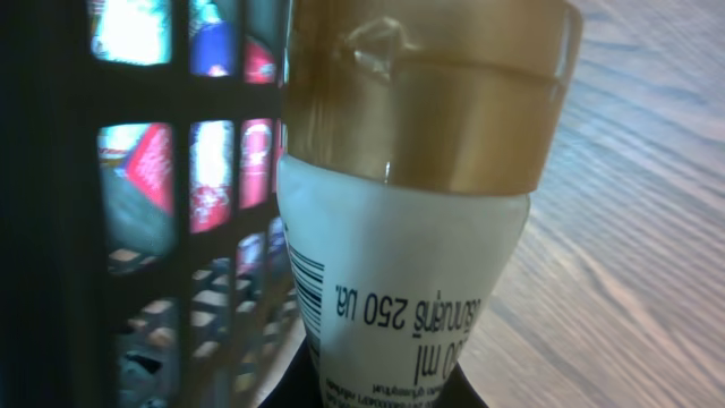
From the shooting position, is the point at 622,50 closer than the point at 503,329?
Yes

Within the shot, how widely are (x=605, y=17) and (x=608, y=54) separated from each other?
0.92 inches

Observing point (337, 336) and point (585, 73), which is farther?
point (585, 73)

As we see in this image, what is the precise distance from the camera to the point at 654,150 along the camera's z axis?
0.804 ft

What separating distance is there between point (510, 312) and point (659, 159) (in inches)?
5.93

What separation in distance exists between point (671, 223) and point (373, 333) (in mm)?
283

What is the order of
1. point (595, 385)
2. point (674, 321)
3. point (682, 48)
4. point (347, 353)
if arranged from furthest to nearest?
point (595, 385), point (674, 321), point (682, 48), point (347, 353)

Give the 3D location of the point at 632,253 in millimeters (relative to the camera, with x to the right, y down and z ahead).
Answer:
(194, 35, 262)

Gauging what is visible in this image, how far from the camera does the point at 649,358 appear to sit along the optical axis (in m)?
0.275

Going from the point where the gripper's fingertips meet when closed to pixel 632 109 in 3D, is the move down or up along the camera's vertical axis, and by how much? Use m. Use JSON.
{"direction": "up", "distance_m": 0.097}

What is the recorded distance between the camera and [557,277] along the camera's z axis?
0.914 feet

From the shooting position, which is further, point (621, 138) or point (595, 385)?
point (595, 385)

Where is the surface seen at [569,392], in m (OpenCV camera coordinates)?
(0.167, 0.153, 0.296)

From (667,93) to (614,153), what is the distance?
4.7cm

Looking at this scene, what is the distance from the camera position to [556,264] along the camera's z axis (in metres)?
0.277

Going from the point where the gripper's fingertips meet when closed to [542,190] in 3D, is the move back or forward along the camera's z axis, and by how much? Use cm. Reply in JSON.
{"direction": "forward", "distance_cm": 17.2}

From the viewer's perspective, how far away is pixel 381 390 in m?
0.064

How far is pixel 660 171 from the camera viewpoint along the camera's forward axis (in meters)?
0.247

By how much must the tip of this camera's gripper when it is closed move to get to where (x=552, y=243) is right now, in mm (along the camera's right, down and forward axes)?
(142, -5, 179)

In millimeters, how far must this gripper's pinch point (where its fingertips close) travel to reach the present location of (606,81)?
249

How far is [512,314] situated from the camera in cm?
29.4

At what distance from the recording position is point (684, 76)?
0.762 feet

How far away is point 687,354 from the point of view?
26.8 cm

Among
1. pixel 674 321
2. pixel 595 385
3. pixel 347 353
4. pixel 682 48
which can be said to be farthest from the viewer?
pixel 595 385

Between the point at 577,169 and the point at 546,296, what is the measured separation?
3.92 inches

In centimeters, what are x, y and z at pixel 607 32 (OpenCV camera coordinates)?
(15.9, -11.2, 23.7)

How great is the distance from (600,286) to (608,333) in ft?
0.130
